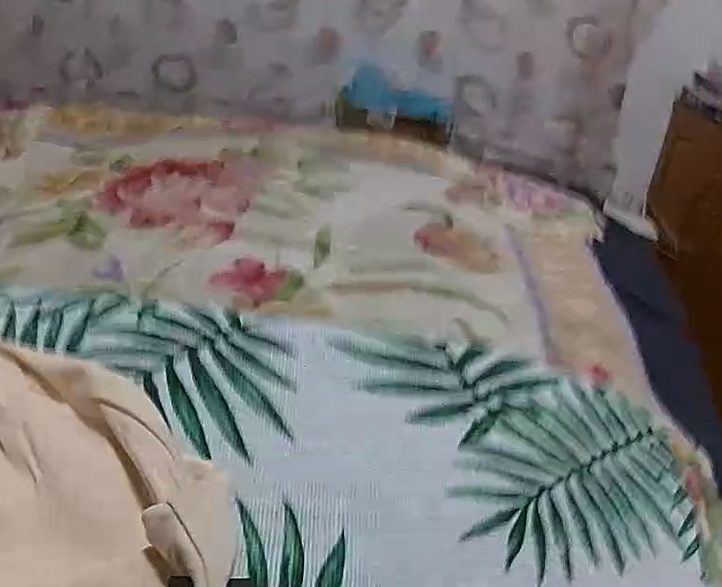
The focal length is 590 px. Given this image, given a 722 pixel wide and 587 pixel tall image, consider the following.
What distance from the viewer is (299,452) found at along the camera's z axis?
0.505 feet

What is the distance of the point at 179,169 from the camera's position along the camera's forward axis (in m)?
0.967

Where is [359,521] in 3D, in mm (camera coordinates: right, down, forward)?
(1, 55, 139)

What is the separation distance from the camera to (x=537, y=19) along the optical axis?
5.225ft

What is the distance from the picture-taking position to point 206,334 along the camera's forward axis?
18.9cm

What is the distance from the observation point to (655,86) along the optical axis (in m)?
1.642

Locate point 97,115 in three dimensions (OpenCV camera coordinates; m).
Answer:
(-0.518, -0.401, 1.134)

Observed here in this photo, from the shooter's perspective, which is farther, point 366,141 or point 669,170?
point 669,170

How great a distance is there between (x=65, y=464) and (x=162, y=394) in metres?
0.039

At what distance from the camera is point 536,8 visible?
157.5 cm

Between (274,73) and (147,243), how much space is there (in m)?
1.170

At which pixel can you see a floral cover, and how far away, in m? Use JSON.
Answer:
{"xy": [194, 197], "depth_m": 0.880}

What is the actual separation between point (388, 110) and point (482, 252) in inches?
34.45

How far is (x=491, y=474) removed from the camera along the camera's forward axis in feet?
0.532

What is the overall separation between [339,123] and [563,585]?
1.622 meters

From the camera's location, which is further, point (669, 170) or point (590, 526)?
point (669, 170)

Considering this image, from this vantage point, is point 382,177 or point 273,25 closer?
point 382,177

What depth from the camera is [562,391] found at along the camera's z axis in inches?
7.92
